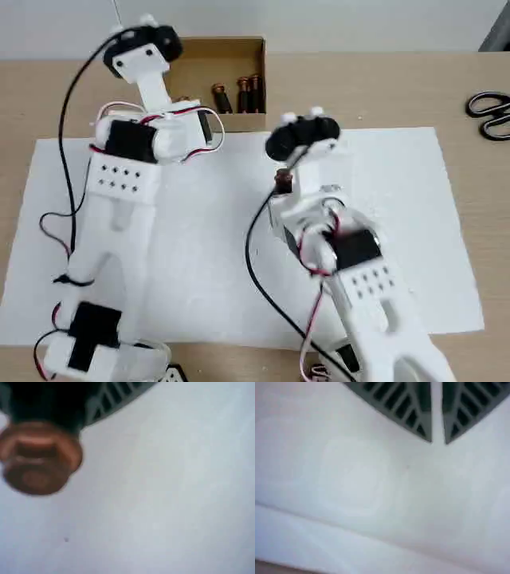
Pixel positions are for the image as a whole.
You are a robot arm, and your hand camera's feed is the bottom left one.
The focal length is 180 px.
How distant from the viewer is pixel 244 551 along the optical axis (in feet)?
0.688
